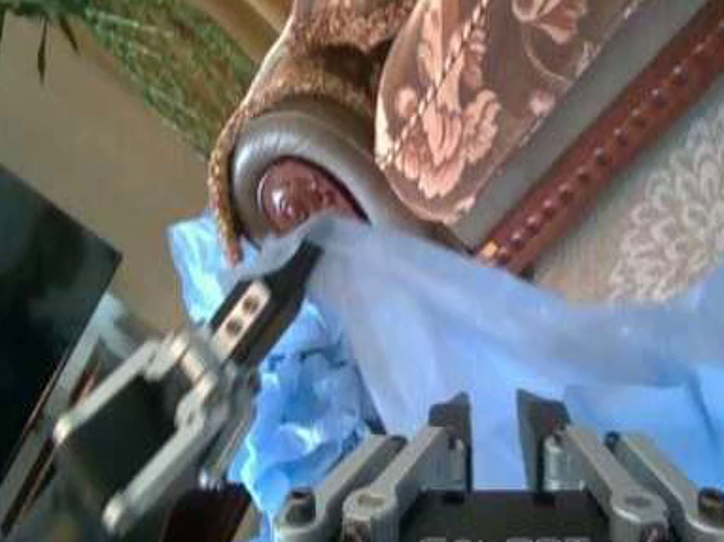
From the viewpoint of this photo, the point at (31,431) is 223 cm away.
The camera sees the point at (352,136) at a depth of 108 cm.
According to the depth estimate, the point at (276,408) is 144 cm from the camera.
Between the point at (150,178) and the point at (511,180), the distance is 205 cm.
